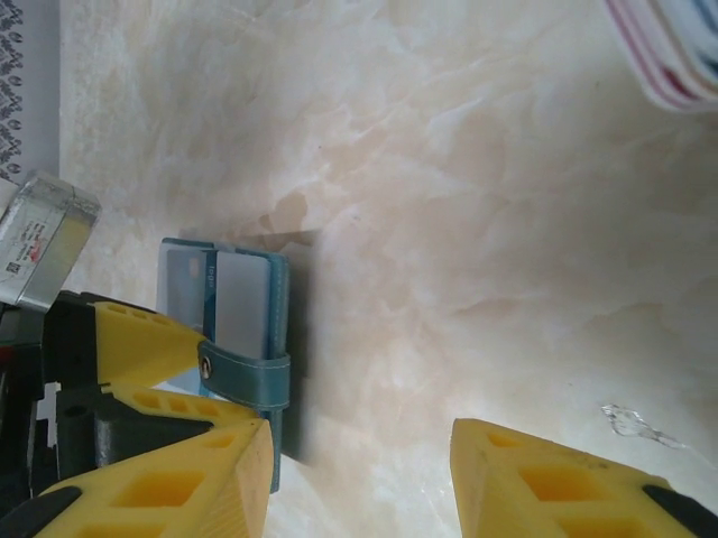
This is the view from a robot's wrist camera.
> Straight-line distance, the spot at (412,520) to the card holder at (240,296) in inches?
About 4.8 inches
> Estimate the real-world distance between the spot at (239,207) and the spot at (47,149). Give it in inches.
About 21.3 inches
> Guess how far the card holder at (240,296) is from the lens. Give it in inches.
About 8.4 inches
